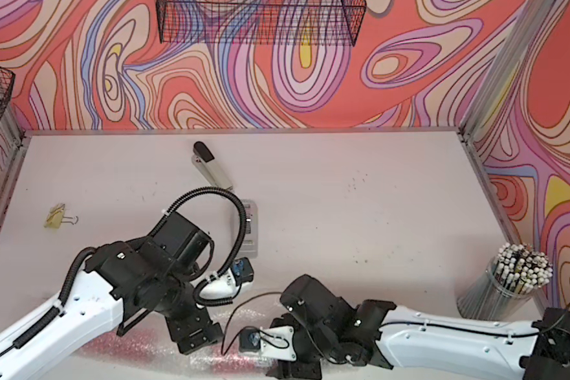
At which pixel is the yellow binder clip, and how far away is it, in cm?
(54, 219), 103.5 cm
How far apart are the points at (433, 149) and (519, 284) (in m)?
0.501
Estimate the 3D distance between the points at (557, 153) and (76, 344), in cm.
95.6
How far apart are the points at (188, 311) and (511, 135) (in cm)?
88.0
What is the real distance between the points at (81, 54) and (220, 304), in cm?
72.1
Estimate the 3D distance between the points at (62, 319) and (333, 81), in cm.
89.4
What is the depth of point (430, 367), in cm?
56.5
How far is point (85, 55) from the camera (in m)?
1.094
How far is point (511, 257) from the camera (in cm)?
78.5
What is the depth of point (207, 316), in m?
0.667
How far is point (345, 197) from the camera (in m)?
1.089
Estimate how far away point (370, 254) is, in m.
1.000
